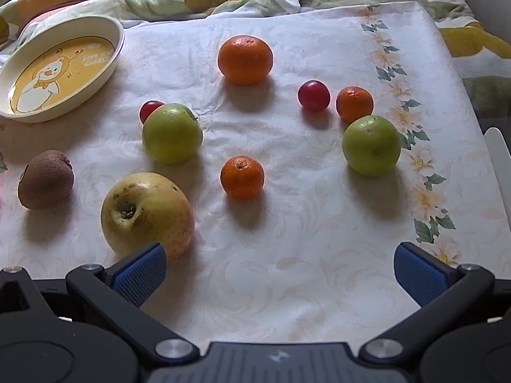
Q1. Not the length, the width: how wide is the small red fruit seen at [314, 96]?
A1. roughly 0.031 m

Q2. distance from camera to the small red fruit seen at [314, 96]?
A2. Approximately 0.338 m.

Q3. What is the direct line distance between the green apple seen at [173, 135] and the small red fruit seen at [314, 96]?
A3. Somewhere around 0.138 m.

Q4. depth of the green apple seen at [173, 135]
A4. Around 0.285 m.

